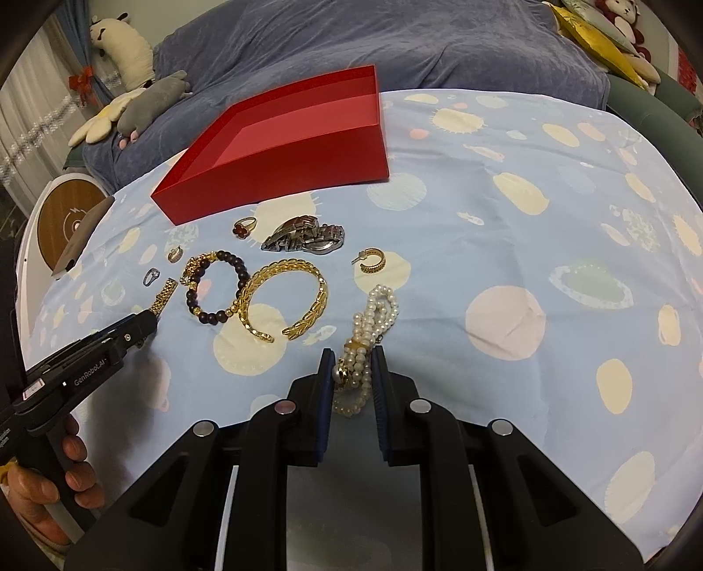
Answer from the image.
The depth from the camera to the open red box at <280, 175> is 20.4 centimetres.
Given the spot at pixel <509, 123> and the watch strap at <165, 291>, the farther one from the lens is the spot at pixel <509, 123>.
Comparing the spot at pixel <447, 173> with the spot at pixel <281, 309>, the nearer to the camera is the spot at pixel <281, 309>.
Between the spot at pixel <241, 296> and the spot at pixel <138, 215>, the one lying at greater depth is the spot at pixel <138, 215>.
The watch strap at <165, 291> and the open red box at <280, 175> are 14.2 centimetres apart.
